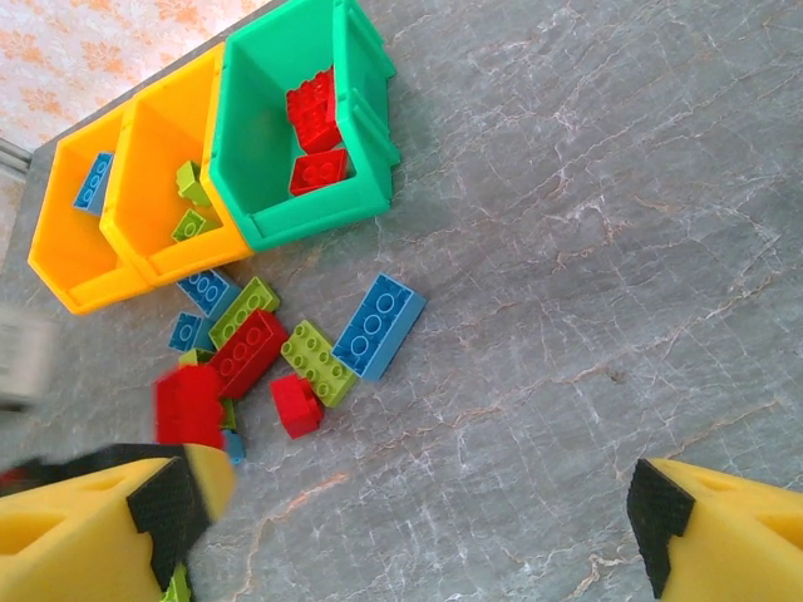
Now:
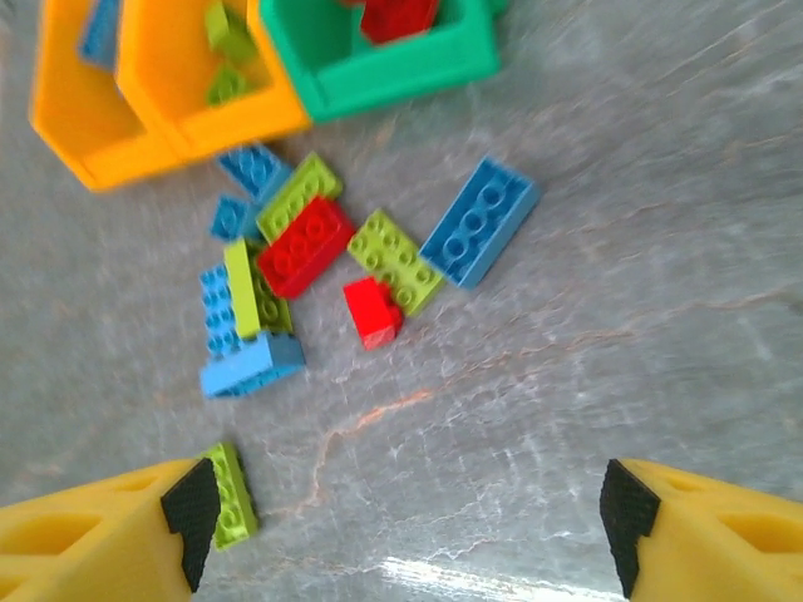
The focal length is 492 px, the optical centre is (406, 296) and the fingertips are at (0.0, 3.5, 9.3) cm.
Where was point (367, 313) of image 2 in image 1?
[289, 404]
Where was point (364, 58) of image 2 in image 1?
[288, 203]
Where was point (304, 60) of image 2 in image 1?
[244, 205]
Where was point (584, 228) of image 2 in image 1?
[461, 325]
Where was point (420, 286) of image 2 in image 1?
[335, 380]
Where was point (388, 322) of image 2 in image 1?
[307, 413]
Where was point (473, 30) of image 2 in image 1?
[366, 181]
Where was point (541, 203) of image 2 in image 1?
[428, 307]
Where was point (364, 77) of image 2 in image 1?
[289, 216]
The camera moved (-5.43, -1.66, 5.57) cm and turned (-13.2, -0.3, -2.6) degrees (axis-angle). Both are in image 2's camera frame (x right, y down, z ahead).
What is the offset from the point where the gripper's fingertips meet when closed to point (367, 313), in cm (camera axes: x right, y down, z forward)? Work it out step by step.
Match in image 1: (289, 404)
Lens distortion: small
Without the rotation = (289, 404) rotated by (13.2, 0.3, 2.6) degrees = (292, 284)
Disparity in x = 292 - 367 = -75 px
Pixels from centre = 292 - 406 = -114 px
Depth = (focal length · move right - pixels from centre · move ahead) / disparity = (492 · (-5.43) - (-114) · 5.57) / (-75) = (-2671.56 - (-634.98)) / (-75) = -2036.58 / (-75) = 27.2 cm
Right of the camera = (x - centre x) · depth / focal length = (367 - 406) · 27.2 / 492 = -2.2 cm
Down from the camera = (y - centre y) · depth / focal length = (313 - 296) · 27.2 / 492 = 0.9 cm
From the fingertips = (right, down, depth) - fingertips = (-2.2, 0.9, 27.2) - (0.0, 3.5, 9.3) = (-2.2, -2.6, 17.9) cm
Between the fingers? no
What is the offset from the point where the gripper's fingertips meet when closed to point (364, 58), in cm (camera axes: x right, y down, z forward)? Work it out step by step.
Match in image 1: (288, 203)
Lens distortion: small
Without the rotation = (288, 203) rotated by (13.2, 0.3, 2.6) degrees = (289, 72)
Disparity in x = 289 - 364 = -75 px
Pixels from centre = 289 - 406 = -117 px
Depth = (focal length · move right - pixels from centre · move ahead) / disparity = (492 · (-5.43) - (-117) · 5.57) / (-75) = (-2671.56 - (-651.69)) / (-75) = -2019.87 / (-75) = 26.9 cm
Right of the camera ≈ -2.3 cm
Down from the camera ≈ -13.2 cm
From the fingertips = (right, down, depth) - fingertips = (-2.3, -13.2, 26.9) - (0.0, 3.5, 9.3) = (-2.3, -16.7, 17.6) cm
Between the fingers? no
